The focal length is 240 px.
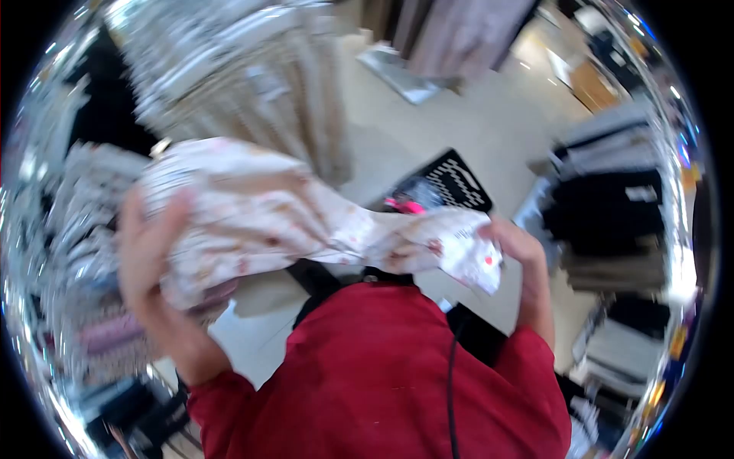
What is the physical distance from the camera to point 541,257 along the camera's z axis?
264 mm

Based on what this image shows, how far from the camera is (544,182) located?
146.7 centimetres

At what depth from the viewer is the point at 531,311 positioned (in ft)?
0.917

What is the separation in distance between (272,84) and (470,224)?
1.238 ft

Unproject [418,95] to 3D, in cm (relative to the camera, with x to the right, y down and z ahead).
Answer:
(45.2, -97.9, 140.0)

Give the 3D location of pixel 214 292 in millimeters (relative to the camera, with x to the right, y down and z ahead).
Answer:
(-665, 278, 954)

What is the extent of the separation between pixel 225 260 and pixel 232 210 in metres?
0.080

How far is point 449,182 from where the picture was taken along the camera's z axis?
1213 millimetres

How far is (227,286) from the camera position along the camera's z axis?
3.542 ft

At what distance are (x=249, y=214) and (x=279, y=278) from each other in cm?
117.1

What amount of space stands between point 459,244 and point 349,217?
297mm

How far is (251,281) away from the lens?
127.2 centimetres

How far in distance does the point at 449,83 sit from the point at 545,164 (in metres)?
1.081

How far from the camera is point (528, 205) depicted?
1475 millimetres

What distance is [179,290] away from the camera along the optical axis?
16.7cm

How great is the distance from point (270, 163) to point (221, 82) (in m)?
0.179

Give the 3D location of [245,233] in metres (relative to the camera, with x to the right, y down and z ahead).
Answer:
(-0.135, -0.001, 0.272)

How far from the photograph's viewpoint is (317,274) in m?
1.408
